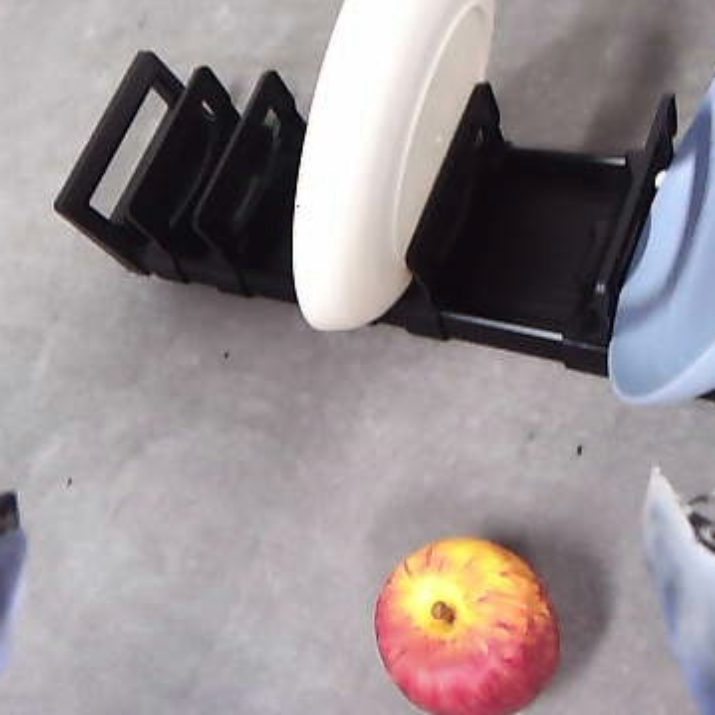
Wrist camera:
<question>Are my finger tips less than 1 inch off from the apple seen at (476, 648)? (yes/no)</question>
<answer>No</answer>
